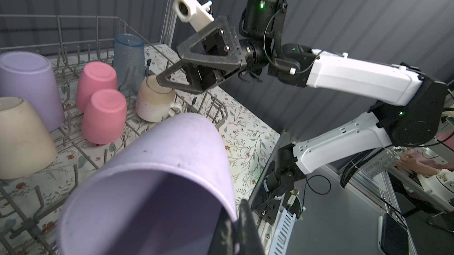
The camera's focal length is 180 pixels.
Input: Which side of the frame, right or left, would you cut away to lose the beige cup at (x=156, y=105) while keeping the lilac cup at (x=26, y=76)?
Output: right
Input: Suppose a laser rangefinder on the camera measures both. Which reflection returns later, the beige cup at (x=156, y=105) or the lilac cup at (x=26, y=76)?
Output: the beige cup
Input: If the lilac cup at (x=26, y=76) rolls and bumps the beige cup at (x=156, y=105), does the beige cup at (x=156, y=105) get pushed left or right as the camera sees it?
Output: right
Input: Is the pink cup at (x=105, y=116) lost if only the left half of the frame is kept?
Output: no
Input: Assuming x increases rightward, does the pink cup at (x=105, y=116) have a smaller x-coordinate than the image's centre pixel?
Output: yes
